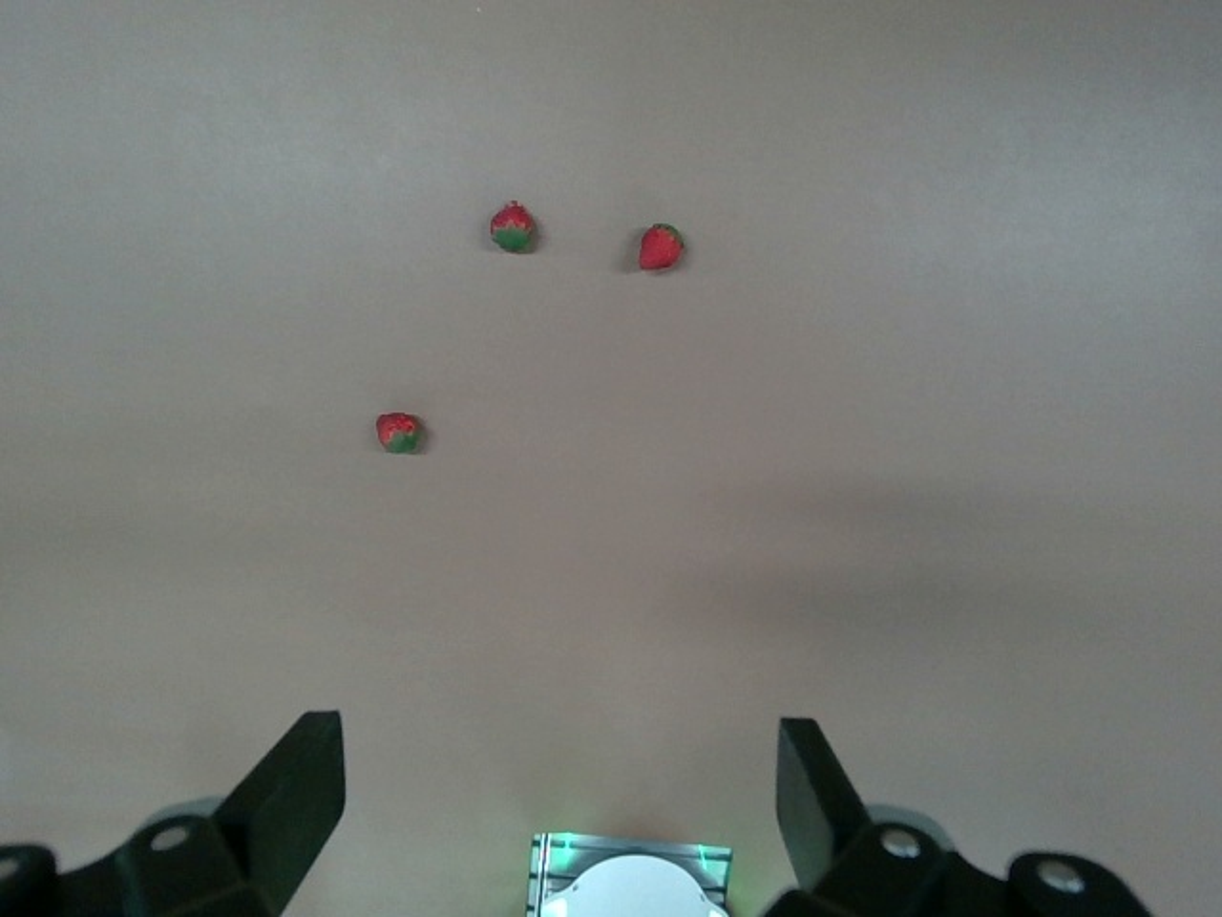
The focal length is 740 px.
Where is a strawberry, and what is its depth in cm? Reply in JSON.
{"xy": [510, 228], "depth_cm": 56.3}
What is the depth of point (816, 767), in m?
0.125
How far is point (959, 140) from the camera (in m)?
0.561
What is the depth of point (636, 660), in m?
0.669
